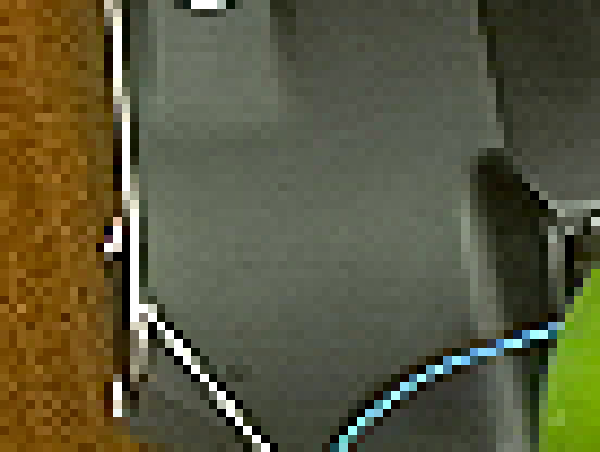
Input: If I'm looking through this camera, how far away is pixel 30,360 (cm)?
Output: Roughly 72.8 centimeters.
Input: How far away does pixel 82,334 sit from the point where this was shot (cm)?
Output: Roughly 73.4 centimeters.
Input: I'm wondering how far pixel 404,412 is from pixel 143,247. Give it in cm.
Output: Roughly 17.5 centimeters.
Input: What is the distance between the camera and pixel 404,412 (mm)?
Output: Roughly 461 millimeters.
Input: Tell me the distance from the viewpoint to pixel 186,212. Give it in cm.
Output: Roughly 45.7 centimeters.
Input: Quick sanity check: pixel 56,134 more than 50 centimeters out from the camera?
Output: Yep.
